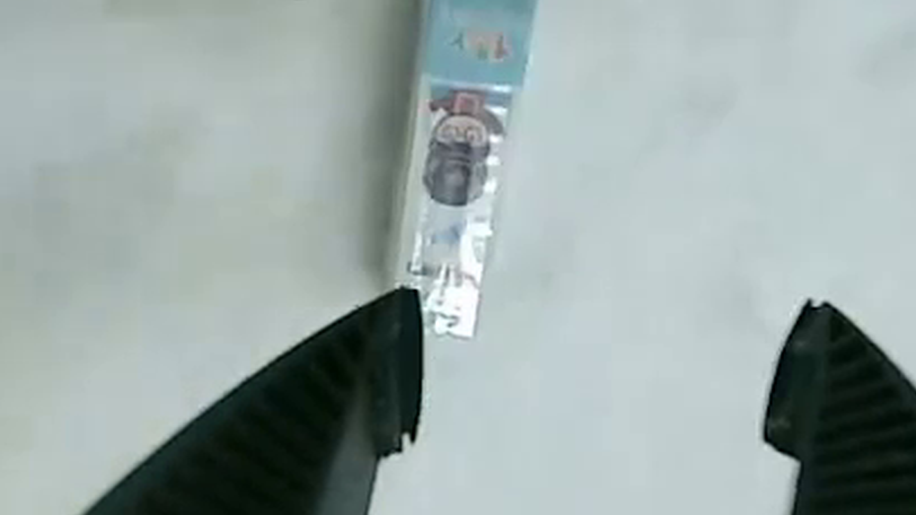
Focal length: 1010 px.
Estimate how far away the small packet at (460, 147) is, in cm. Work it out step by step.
Physical size ≈ 1.5 cm
Edge pixels: (410, 141), (504, 154)
Size in pixels = √((504 - 410)² + (154 - 141)²) = 95 px
Depth = focal length · physical size / size in pixels = 1010 · 1.5 / 95 = 15.9 cm
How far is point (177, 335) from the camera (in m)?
0.168
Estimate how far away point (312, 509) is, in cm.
9.7
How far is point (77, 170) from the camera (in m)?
0.155
